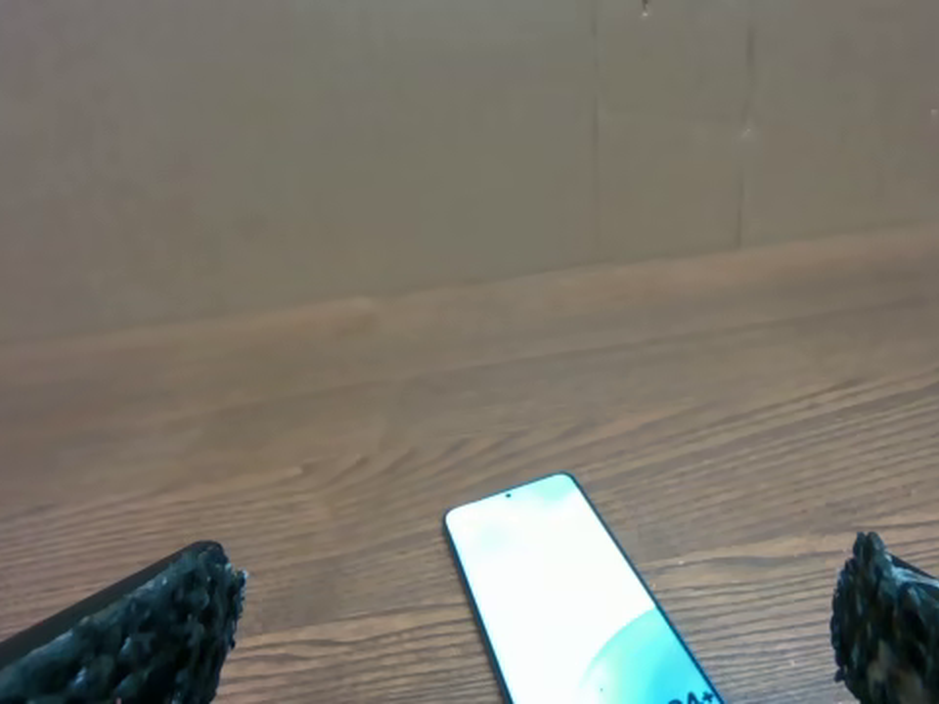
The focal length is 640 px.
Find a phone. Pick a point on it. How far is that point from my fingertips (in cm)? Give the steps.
Where the fingertips would meet: at (539, 578), depth ≈ 9.5 cm
Phone: at (585, 642), depth ≈ 26.5 cm
Ahead = object depth - fingertip depth = 26.5 - 9.5 = 17.0 cm
Right of the fingertips ≈ 1.8 cm
Down from the fingertips ≈ 8.7 cm
Total distance = sqrt(ahead^2 + right^2 + down^2) = sqrt(17.0^2 + 1.8^2 + 8.7^2) = 19.2 cm
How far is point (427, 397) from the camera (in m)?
0.452
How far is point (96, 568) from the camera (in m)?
0.332
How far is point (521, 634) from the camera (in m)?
0.270
